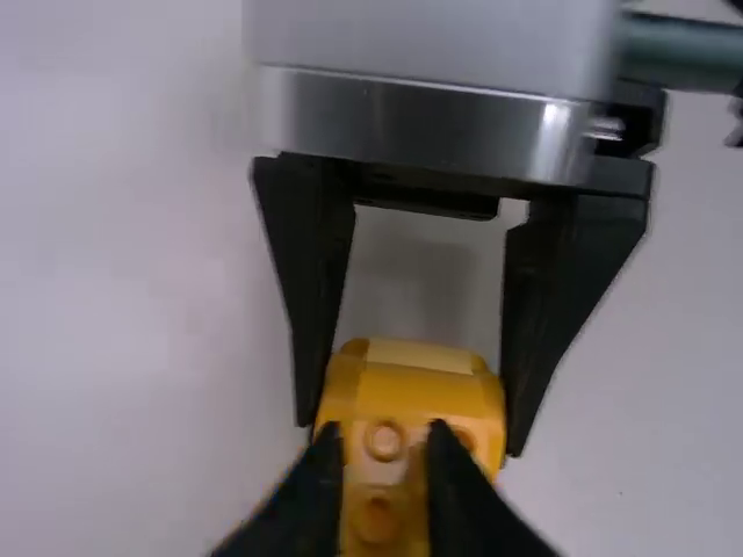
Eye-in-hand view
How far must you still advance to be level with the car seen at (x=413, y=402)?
1.6cm
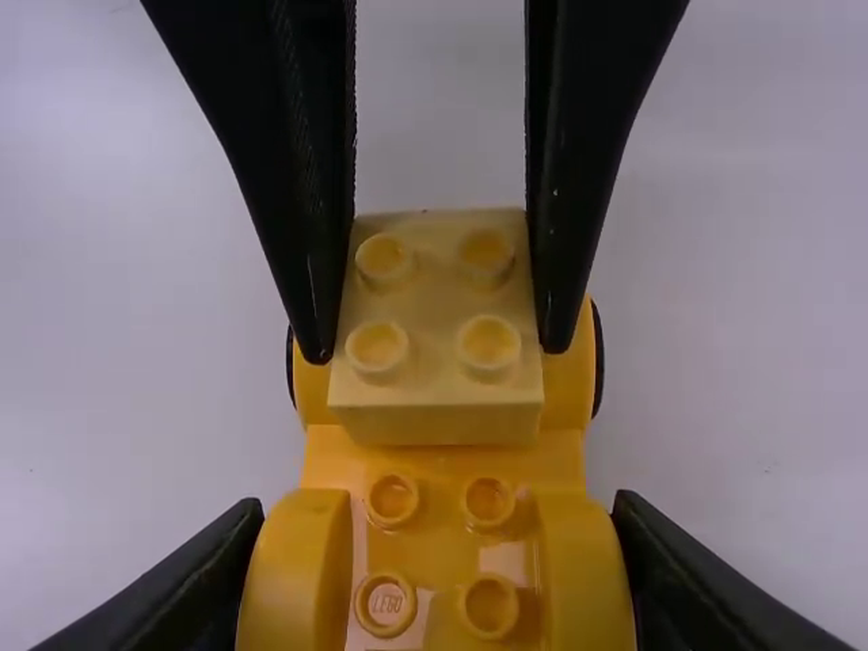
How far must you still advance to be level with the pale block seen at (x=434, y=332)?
1.0cm
